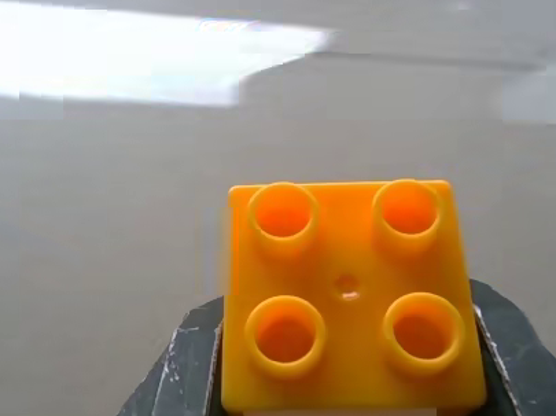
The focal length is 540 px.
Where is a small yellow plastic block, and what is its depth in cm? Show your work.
Pixel: (352, 335)
Endpoints: (223, 315), (470, 310)
Span in pixels = sqrt((470 - 223)^2 + (315 - 310)^2) = 247 px
Physical span: about 3.3 cm
Distance = focal length * physical span / span in pixels = 540 * 3.3 / 247 = 7.2 cm
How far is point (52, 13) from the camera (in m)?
0.236
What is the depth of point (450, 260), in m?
0.075
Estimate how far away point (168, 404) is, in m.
0.068
